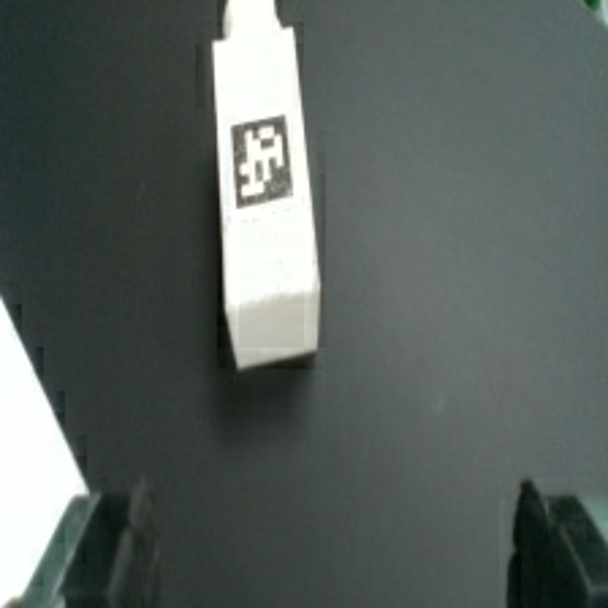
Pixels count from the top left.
pixel [530, 492] observed depth - 0.081 m
pixel [101, 112] observed depth - 0.190 m
pixel [560, 394] observed depth - 0.159 m
pixel [294, 63] observed depth - 0.157 m
pixel [362, 242] observed depth - 0.174 m
pixel [489, 527] observed depth - 0.146 m
